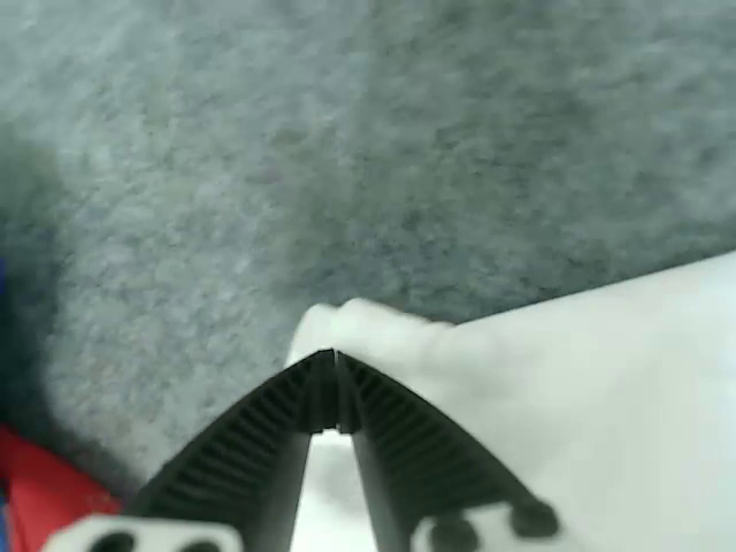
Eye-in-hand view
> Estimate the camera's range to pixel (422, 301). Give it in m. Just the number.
0.134
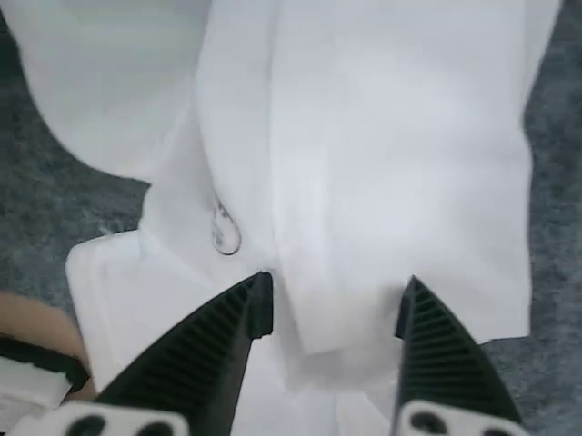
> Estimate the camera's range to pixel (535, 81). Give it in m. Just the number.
0.123
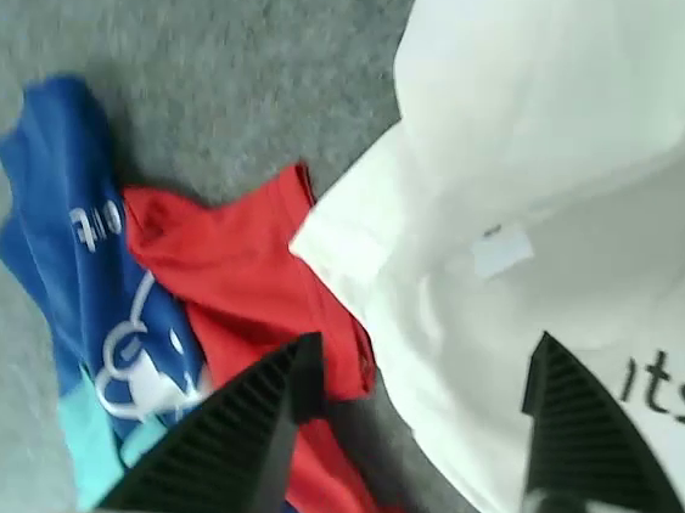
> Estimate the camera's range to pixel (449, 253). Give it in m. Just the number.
0.165
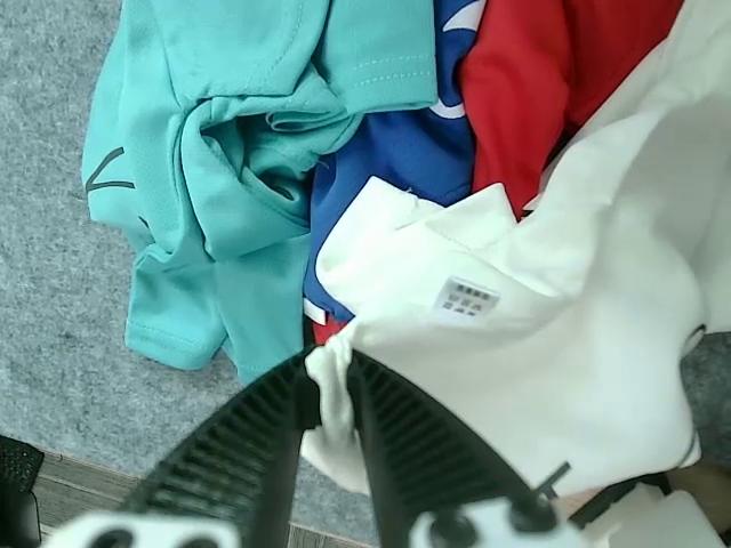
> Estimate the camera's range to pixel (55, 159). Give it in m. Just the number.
0.276
